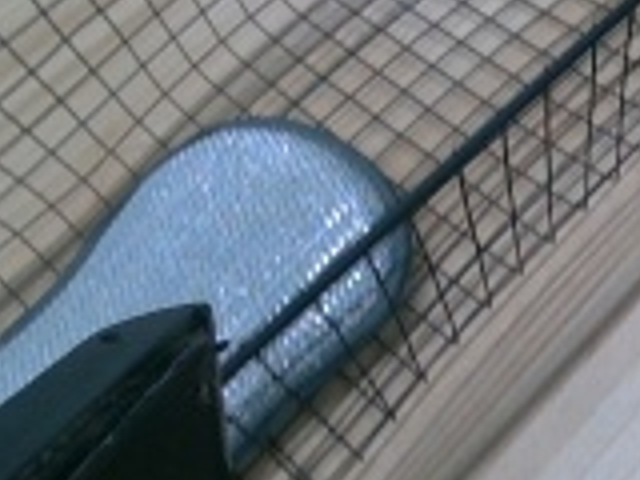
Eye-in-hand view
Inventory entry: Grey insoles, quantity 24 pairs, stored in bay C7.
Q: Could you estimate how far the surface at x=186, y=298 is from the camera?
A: I'd estimate 25.1 cm.
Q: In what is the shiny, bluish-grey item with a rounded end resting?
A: A dark mesh basket
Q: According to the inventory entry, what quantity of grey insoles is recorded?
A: 24 pairs
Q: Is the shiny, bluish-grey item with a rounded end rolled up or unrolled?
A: Unrolled
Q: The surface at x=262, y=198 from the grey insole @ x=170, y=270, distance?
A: About 3.2 cm.
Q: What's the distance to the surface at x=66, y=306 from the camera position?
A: It's about 26.7 cm away.
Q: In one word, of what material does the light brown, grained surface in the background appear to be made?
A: Wood
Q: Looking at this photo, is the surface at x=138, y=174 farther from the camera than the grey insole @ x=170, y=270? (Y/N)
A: Y.
